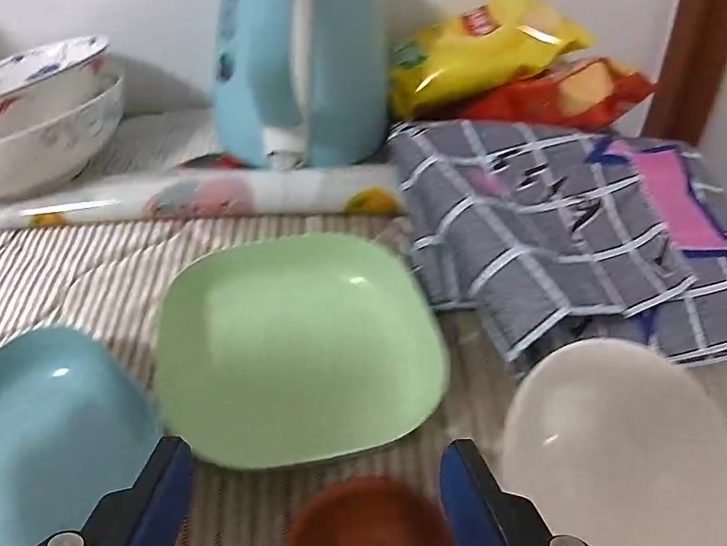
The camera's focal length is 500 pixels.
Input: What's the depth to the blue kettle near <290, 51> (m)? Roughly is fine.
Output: That's 0.26 m.
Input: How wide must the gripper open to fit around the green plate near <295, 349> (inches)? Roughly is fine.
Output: 6 in or so.
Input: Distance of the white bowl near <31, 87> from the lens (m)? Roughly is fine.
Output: Its depth is about 0.30 m.
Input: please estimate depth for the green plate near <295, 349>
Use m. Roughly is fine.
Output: I'd estimate 0.28 m.
